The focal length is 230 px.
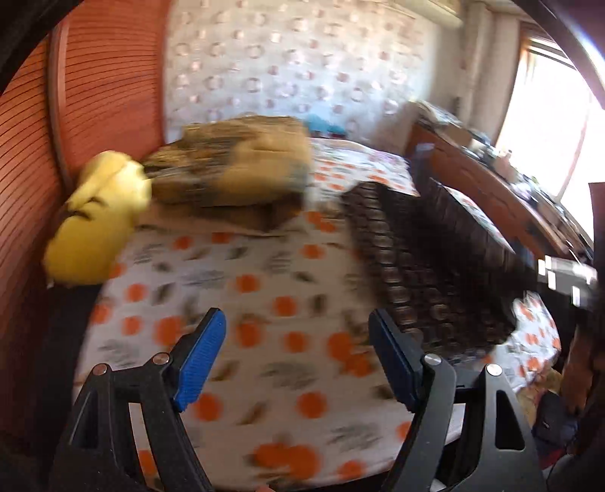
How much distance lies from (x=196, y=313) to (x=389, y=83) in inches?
88.12

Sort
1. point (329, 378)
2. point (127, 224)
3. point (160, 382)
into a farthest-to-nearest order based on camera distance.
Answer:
point (127, 224) > point (329, 378) > point (160, 382)

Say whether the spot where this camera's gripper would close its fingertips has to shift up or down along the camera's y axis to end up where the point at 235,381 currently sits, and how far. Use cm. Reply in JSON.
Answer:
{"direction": "down", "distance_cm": 4.8}

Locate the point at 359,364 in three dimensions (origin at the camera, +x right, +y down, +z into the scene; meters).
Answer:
(0.045, 0.080, 0.151)

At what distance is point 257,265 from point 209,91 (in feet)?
6.61

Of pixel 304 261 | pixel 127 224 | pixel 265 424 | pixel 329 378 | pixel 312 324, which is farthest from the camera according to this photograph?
pixel 127 224

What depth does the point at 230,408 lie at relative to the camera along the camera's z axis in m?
0.12

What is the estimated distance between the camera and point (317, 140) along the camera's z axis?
1.29 m

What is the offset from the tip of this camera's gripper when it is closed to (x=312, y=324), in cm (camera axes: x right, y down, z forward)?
(1.2, 1.8, 4.0)

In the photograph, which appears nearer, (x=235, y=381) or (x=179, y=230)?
(x=235, y=381)

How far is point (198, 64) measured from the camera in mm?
1309

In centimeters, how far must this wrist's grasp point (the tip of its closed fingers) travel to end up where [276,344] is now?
4.1

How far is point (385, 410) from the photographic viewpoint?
12.7 centimetres

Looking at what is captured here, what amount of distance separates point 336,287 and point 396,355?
0.12 meters

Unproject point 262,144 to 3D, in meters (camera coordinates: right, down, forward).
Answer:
(-0.036, -0.115, 0.224)

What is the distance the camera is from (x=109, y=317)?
14.1 centimetres

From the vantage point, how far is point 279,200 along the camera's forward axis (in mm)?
207

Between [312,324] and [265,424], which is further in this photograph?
[312,324]

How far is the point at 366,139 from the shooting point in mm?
1922

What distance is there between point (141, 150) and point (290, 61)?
54.97 inches

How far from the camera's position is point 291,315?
17.4 centimetres

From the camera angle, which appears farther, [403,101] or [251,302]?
[403,101]

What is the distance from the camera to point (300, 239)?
0.24 metres

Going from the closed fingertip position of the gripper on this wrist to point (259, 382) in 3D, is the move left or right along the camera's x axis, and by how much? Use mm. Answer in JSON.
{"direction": "left", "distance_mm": 24}

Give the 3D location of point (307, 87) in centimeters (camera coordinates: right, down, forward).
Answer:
(8.6, -138.9, 158.5)

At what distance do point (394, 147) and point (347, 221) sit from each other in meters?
2.16

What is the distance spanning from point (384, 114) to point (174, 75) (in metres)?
1.88
